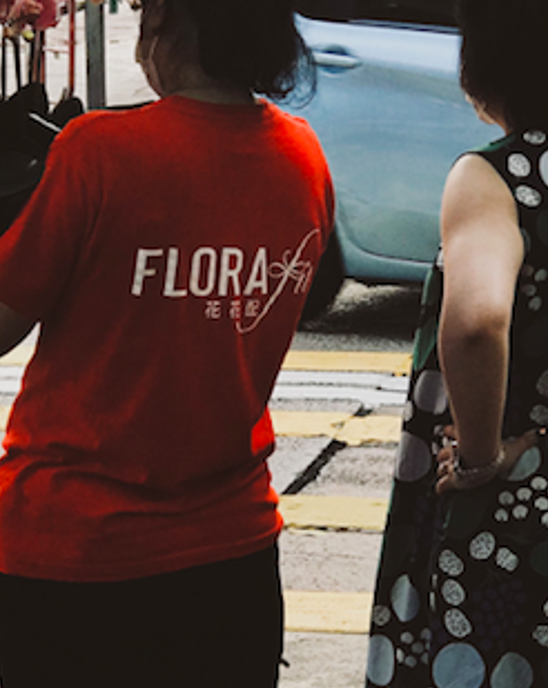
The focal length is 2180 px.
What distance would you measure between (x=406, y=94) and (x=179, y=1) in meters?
5.39

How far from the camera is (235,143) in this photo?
9.10 ft

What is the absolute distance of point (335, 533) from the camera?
6247mm

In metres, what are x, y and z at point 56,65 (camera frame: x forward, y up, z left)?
(17.06, 2.19, 1.70)

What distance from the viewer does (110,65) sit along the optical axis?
18132 mm

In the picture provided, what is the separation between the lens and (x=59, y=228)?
2684 mm

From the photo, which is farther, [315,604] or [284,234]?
[315,604]

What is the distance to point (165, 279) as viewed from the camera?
2729 mm

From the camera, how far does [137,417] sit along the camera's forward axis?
108 inches

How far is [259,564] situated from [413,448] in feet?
0.98

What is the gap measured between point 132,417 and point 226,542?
0.23 m

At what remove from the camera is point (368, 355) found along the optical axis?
8.34 metres

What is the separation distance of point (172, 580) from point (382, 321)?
243 inches

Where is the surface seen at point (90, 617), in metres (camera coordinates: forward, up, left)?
(2.79, -0.35, 0.24)

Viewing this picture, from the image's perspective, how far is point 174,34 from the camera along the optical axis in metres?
2.78

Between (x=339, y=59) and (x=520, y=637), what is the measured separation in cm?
550

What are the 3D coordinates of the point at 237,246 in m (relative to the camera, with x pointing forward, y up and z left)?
(2.78, 0.12, 0.05)

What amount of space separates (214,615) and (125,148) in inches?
24.8

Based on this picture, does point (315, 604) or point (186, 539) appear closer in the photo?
point (186, 539)

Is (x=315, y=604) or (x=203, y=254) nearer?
(x=203, y=254)

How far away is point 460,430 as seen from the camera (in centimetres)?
290
